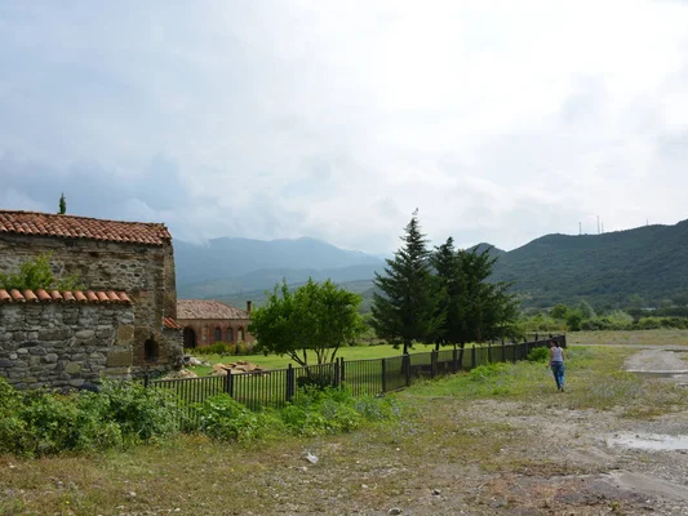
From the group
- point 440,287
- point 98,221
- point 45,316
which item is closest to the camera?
point 45,316

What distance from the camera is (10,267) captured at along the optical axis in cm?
1874

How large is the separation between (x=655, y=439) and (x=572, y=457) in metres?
2.69

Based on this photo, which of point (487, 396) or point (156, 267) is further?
point (156, 267)

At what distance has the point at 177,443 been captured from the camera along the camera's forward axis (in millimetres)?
9478

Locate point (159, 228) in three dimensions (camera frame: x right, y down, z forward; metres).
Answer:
(-8.20, -1.28, 23.71)

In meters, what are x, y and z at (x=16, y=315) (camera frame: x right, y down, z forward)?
(-5.97, 1.05, 9.76)

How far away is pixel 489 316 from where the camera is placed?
32.4m

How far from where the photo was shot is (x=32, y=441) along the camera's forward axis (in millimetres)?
8292

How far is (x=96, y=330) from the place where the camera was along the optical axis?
1052 cm

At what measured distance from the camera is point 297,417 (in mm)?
12022

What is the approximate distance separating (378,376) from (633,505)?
468 inches

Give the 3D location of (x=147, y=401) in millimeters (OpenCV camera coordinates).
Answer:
(-3693, 2713, 10050)

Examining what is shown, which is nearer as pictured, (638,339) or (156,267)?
(156,267)

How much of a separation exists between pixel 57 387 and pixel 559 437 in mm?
10042

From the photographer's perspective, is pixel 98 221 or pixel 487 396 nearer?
pixel 487 396

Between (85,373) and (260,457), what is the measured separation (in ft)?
12.8

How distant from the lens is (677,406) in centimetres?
1482

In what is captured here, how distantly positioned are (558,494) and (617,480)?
126 cm

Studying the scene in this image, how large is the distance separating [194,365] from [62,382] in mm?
22057

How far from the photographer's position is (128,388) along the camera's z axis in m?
10.2

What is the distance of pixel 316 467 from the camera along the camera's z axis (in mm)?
8819

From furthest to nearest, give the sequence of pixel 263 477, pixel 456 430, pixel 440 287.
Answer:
1. pixel 440 287
2. pixel 456 430
3. pixel 263 477
